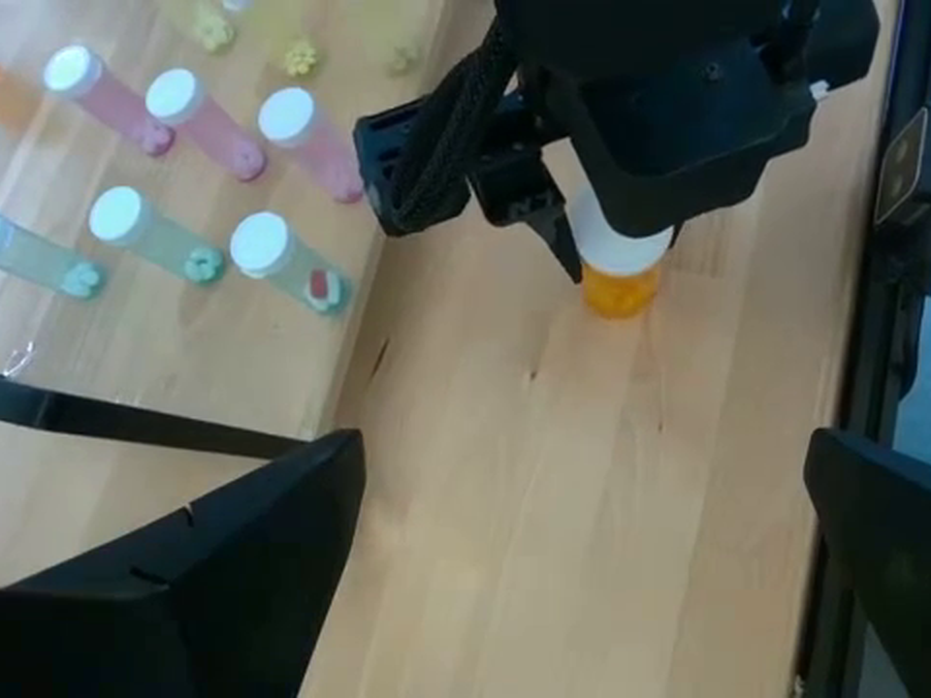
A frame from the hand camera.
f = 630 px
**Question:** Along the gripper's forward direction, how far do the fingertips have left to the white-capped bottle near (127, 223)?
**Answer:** 18.2 centimetres.

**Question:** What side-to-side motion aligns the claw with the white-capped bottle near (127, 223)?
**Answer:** 18.7 centimetres to the left.

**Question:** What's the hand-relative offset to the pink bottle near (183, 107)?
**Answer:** 16.9 centimetres to the left / 6.5 centimetres up / 21.4 centimetres forward.

